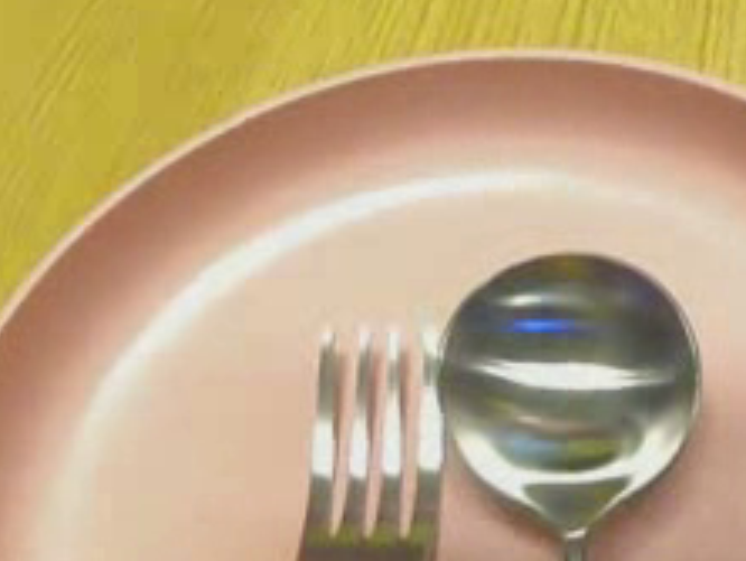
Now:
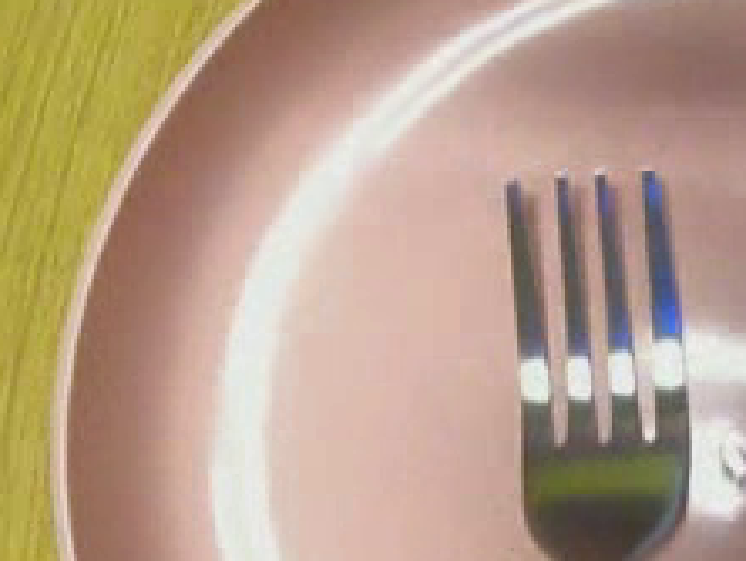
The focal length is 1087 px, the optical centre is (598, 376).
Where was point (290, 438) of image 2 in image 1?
[104, 533]
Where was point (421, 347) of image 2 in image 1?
[218, 467]
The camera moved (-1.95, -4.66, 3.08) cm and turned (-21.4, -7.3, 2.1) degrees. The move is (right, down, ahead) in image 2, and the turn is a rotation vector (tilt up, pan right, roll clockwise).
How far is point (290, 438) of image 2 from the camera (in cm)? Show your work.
In image 1: (104, 533)
Lens distortion: too large to triangulate
Estimated depth ≈ 16.4 cm
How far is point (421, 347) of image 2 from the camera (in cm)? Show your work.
In image 1: (218, 467)
Lens distortion: too large to triangulate
Estimated depth ≈ 16.3 cm
